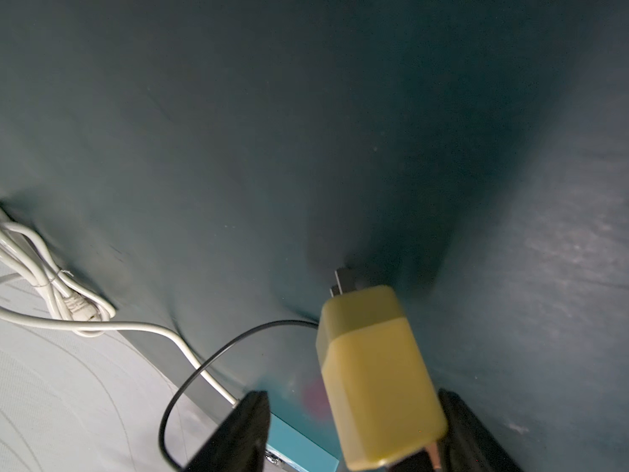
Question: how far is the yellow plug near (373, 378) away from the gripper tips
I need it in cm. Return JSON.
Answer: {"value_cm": 2.4}

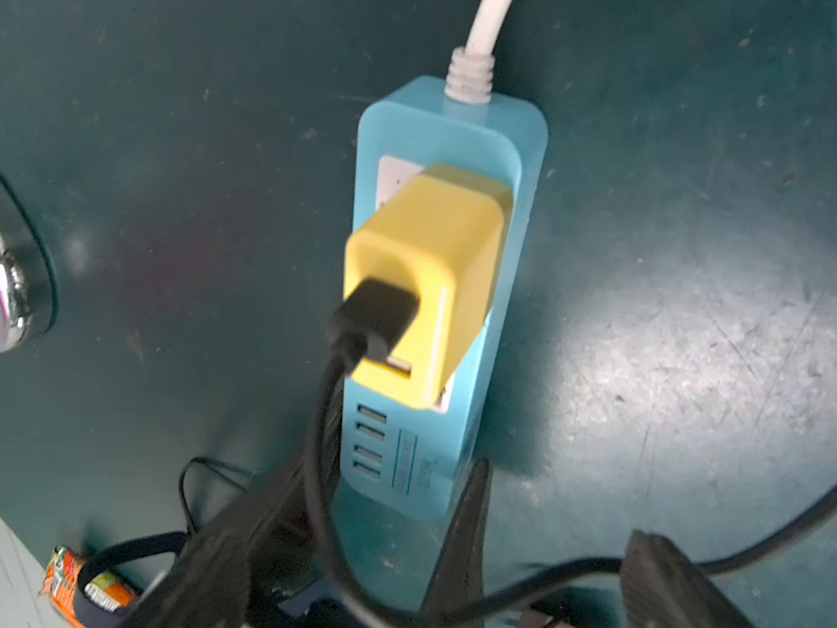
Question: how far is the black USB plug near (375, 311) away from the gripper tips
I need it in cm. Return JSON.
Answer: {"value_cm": 4.8}

